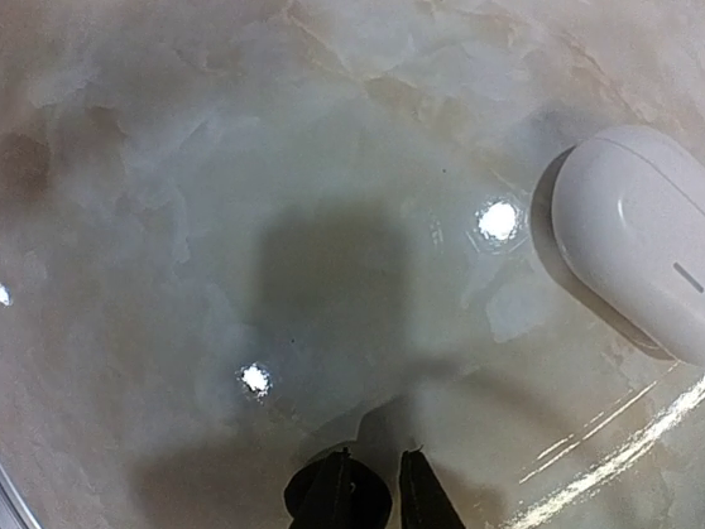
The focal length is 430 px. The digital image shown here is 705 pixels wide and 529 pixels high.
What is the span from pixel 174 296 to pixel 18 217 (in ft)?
0.249

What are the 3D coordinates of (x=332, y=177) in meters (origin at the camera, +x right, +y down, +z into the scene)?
(-0.005, -0.021, 0.104)

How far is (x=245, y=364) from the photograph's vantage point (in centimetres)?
10.8

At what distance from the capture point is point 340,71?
4.07 inches

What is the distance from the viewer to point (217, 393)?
110 millimetres

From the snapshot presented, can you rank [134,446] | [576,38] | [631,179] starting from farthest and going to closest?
1. [134,446]
2. [576,38]
3. [631,179]

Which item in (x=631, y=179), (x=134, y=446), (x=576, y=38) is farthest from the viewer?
(x=134, y=446)

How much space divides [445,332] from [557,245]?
1.37 inches

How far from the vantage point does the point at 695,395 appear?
0.295ft

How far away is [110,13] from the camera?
115mm

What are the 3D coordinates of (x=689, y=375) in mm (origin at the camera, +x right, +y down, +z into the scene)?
(92, 32, 90)

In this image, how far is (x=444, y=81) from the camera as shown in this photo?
9.9 centimetres

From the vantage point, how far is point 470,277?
0.327ft

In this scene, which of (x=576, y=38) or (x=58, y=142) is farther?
(x=58, y=142)

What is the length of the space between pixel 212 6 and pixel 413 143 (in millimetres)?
75

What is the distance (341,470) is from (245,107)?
91mm

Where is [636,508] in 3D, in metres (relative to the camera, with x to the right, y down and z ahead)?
(0.082, 0.072, 0.093)

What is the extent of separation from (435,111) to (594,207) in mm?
45

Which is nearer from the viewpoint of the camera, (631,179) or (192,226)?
(631,179)

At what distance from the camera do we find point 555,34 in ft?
0.310

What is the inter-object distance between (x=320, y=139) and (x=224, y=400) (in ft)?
0.241

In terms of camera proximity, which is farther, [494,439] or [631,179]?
[494,439]

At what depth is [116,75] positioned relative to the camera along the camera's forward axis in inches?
4.49
